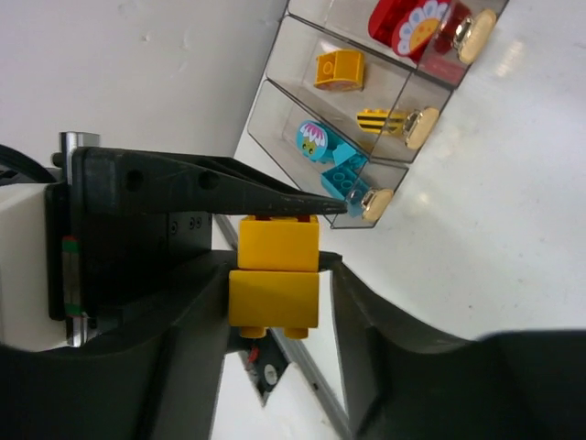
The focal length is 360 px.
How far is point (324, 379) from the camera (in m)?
0.465
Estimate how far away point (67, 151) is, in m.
0.126
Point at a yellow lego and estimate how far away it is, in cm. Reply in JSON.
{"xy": [341, 68], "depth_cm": 38.7}
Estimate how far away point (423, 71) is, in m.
0.293
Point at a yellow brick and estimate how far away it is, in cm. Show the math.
Pixel: (284, 243)
Edge pixels: (239, 244), (318, 244)
Size in pixels = 318 − 239 = 79 px
Actual size ≈ 3.0 cm
Distance = focal length × actual size ÷ size in pixels = 360 × 3.0 ÷ 79 = 13.7 cm
